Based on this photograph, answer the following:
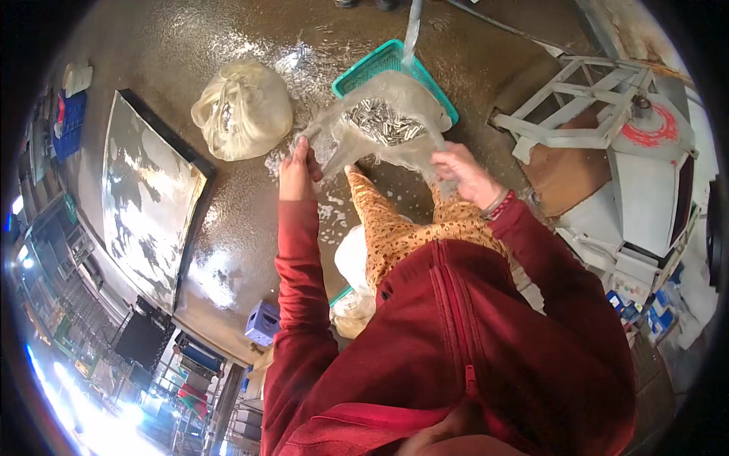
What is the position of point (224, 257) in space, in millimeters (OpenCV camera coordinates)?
(-1099, 188, 1513)

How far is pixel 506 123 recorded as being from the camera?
866 mm

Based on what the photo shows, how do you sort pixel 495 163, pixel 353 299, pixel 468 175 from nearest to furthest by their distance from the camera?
pixel 468 175 → pixel 495 163 → pixel 353 299

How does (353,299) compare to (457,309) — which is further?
(353,299)

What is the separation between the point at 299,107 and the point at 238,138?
34.0 cm

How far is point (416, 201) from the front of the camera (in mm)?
1258

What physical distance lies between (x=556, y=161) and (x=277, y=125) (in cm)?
137.4

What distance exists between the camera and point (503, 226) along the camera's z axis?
295 mm

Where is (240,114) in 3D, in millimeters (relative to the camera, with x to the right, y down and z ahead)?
(-593, -542, 849)

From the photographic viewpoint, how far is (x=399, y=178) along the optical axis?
3.885ft

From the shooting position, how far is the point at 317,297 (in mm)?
347

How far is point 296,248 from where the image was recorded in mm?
316

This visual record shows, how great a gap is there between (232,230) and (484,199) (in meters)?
1.557

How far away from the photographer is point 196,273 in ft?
5.645

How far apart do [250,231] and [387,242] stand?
3.785 ft

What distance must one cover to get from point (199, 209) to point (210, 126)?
691mm

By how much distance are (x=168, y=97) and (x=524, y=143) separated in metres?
2.043

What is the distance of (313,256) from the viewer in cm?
34.3

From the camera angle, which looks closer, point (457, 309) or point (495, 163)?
point (457, 309)

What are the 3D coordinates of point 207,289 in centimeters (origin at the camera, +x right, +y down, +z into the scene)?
(-155.8, 54.8, 179.3)

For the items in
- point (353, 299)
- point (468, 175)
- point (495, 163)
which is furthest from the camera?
point (353, 299)

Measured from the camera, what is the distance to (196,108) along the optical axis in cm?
83.6

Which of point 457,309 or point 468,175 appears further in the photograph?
point 468,175
